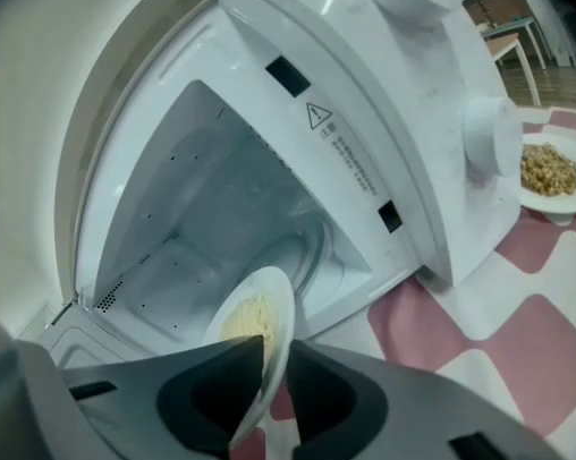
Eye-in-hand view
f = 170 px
**What depth would a depth sensor at the camera report for the point at x=239, y=103? Answer in centimetres.**
Approximately 8cm.

**Q: distance between the point at x=239, y=103 and the point at x=313, y=331? Answer in centimetres.**
Estimated: 19cm.

**What's the depth of the point at x=394, y=165 in this frame? Answer in centimetres.**
It's about 8cm away.

**From where the camera stands, is the point at x=313, y=331 or the point at x=318, y=179 closer?**
The point at x=318, y=179, by the look of it.

**Say the depth of the point at x=401, y=233. Answer in centimetres.**
I'd say 11cm.

**What's the camera's distance to the point at x=369, y=244? Answer in centimetres.**
It's about 11cm away.

**How far off is the point at x=394, y=165 from the point at x=369, y=244? Answer in centimetres.**
Just about 6cm.

